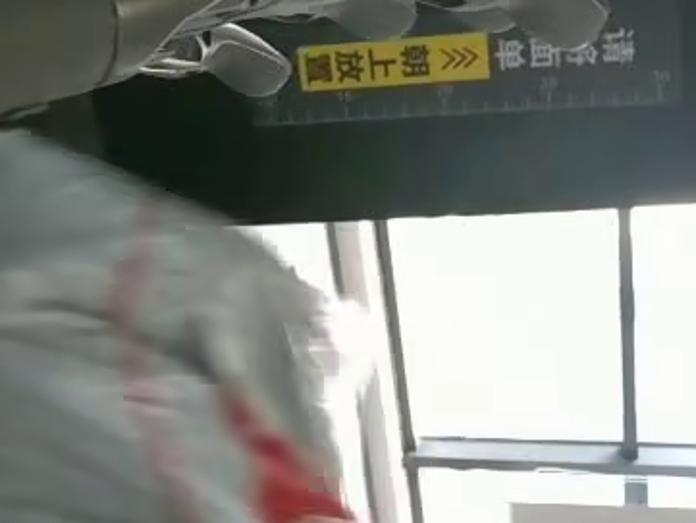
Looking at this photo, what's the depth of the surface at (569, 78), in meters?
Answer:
around 0.360 meters
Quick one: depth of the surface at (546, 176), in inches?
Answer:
around 14.9 inches
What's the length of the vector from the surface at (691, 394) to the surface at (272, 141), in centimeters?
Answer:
around 311.9 centimeters
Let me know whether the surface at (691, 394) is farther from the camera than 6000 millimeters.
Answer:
no
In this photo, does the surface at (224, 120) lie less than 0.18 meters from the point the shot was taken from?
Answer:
no
